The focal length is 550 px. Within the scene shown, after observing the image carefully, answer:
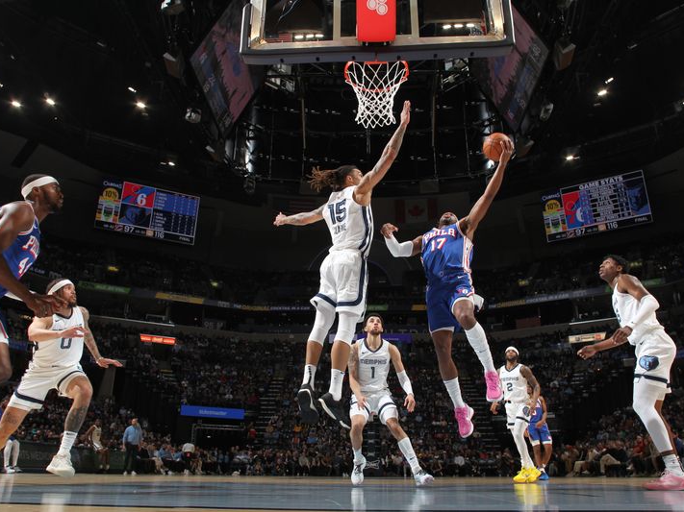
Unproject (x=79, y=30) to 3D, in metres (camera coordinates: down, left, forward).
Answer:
(-7.92, 9.20, 19.65)

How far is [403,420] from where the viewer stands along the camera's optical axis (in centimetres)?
2353

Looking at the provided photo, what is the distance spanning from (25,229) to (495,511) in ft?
12.0

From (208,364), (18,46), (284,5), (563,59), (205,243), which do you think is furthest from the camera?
(205,243)

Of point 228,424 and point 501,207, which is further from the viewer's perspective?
point 501,207

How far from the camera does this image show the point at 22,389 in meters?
6.15

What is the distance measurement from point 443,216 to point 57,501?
5209 millimetres

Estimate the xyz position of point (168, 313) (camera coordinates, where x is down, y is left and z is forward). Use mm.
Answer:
(3512, 10523, 33965)

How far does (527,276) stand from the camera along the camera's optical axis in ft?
112

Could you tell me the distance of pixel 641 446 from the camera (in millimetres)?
15439

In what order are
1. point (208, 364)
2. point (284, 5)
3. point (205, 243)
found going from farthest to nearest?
point (205, 243)
point (208, 364)
point (284, 5)

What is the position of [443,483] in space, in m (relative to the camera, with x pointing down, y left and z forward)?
(3.24, -1.45, 7.84)

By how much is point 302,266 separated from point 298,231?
2368 millimetres

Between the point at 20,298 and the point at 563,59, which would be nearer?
the point at 20,298

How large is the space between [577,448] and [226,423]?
16.6m

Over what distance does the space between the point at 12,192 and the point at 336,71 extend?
62.9 ft

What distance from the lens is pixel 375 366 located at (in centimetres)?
780

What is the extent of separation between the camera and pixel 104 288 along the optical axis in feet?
99.4

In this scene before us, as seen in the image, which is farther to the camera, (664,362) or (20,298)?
(664,362)

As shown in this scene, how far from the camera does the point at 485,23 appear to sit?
7.81 meters

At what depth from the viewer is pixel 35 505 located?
9.33 feet

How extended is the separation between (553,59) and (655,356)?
37.1 feet

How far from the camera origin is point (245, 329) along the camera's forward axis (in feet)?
117
